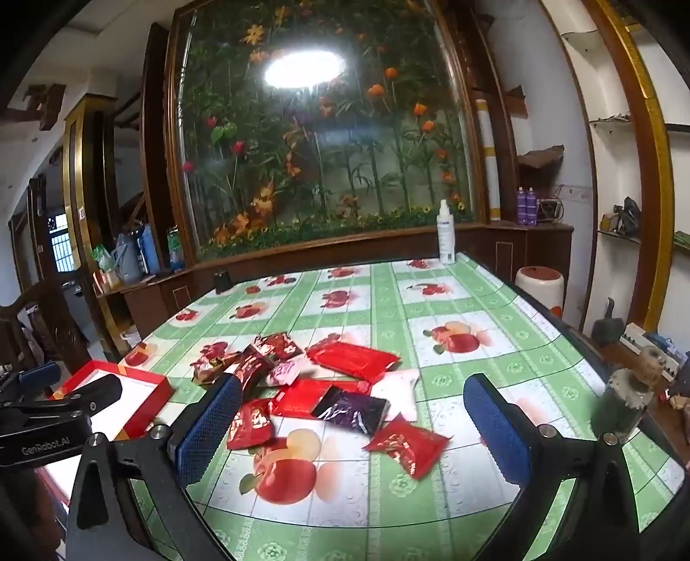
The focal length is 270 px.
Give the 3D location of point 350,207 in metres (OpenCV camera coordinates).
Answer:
(-0.010, -0.502, 1.431)

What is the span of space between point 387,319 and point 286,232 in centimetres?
118.4

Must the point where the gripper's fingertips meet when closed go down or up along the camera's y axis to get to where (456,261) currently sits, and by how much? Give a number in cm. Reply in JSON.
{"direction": "up", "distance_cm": 13.7}

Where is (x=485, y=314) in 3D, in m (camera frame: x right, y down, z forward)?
(0.226, 0.030, 0.410)

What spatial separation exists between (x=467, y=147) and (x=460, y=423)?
1.547 meters

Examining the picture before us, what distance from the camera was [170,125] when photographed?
44.38 inches

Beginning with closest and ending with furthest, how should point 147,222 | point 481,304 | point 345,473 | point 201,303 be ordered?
point 345,473, point 481,304, point 201,303, point 147,222

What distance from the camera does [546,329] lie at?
31.9 cm

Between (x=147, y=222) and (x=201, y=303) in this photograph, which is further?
(x=147, y=222)

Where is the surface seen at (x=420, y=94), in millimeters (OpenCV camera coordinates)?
(395, -1170, 1165)

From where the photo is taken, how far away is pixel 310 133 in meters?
1.253

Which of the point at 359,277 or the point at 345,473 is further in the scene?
the point at 359,277

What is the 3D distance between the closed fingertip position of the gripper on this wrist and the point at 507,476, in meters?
0.088

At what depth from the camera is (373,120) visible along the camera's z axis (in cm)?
123.9

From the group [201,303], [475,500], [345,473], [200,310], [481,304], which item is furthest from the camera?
[201,303]

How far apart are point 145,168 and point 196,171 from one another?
41.7cm

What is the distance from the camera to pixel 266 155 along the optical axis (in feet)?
4.224

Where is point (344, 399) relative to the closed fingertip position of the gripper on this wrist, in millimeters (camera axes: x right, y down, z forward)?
(-8, 64, 118)

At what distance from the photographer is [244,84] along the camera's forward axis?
1115 millimetres

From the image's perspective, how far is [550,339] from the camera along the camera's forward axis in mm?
301

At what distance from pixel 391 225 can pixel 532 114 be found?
4.615 ft

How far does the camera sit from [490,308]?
42.6 centimetres

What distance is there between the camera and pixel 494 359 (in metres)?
0.301

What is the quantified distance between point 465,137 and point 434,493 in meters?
1.640

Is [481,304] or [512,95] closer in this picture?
[481,304]

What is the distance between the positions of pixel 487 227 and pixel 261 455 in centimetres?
152.8

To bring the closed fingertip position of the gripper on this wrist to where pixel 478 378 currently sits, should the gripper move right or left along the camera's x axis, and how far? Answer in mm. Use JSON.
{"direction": "right", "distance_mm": 49}
